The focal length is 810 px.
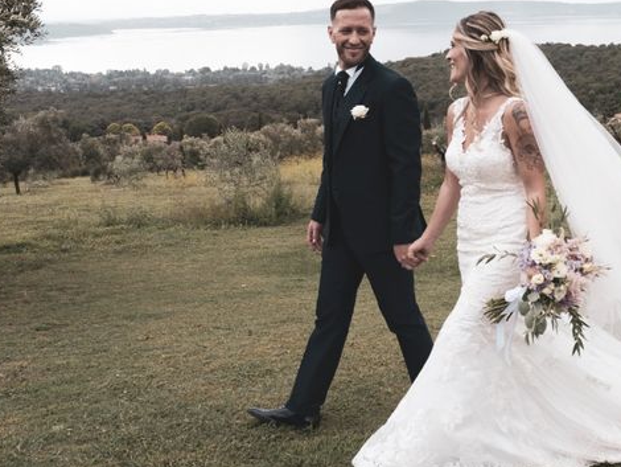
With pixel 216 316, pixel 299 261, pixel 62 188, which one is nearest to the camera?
pixel 216 316

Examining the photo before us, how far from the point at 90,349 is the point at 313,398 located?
3.56 m

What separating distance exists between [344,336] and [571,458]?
1.55 meters

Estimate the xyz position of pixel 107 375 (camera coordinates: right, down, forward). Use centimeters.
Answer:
(-170, 119, 689)

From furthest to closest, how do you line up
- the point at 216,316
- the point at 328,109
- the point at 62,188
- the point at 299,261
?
1. the point at 62,188
2. the point at 299,261
3. the point at 216,316
4. the point at 328,109

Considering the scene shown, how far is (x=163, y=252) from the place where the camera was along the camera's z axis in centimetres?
1441

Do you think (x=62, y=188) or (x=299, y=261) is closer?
(x=299, y=261)

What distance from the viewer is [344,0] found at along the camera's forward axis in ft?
15.1

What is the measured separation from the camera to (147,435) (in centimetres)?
519

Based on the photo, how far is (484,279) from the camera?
424 centimetres

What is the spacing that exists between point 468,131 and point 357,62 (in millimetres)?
814

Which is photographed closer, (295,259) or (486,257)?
(486,257)

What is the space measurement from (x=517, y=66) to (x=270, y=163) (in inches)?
546

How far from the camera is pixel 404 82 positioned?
4.73 metres

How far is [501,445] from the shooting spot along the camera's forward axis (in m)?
4.12

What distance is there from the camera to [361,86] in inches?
188

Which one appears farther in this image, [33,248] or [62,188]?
[62,188]

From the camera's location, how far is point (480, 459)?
4.10 m

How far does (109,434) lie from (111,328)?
3775 mm

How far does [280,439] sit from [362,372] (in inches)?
60.5

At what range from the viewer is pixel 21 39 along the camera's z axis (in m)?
11.5

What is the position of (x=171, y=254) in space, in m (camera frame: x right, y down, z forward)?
(-2.42, 0.37, 14.15)

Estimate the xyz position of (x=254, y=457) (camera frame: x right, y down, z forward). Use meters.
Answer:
(-0.32, 1.30, 4.73)
